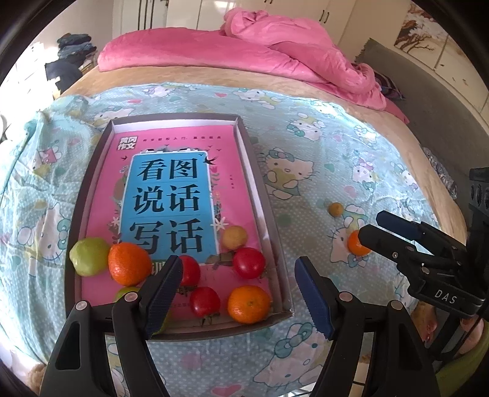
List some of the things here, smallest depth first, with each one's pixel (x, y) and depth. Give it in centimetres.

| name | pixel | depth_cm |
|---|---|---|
| green fruit | [89, 256] | 12.9 |
| green fruit | [124, 290] | 12.9 |
| orange fruit | [129, 264] | 13.7 |
| orange fruit | [247, 304] | 14.7 |
| red tomato | [204, 301] | 14.9 |
| red tomato | [191, 277] | 15.9 |
| red tomato | [249, 263] | 17.5 |

